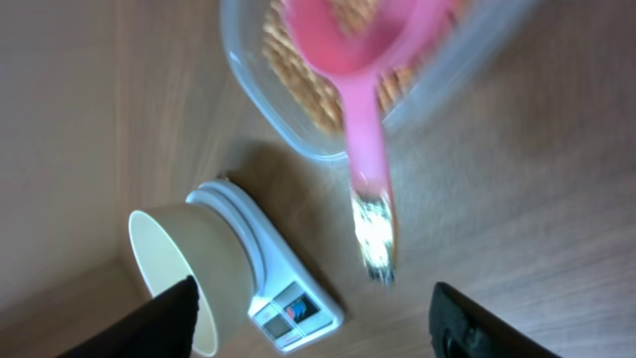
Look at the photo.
### In the direction the gripper is pointing, how far off is the scoop located at column 350, row 59? No need to be exact. Write numbers in words.
three inches

### Find the gripper displacement, left-right and up-down in the camera view, that aligns it with the scale located at column 294, row 312. No need to be exact. Write numbers in words.
left by one inch / down by eight inches

### How far should I advance the hand so its fingertips are level with the scale located at column 294, row 312? No need to be exact. Write numbers in words.
seven inches

### To aim at the scoop located at column 350, row 59, must I shift up or down in what my camera sees?
up

### Would you say the scoop located at column 350, row 59 is left or right of the gripper?
right

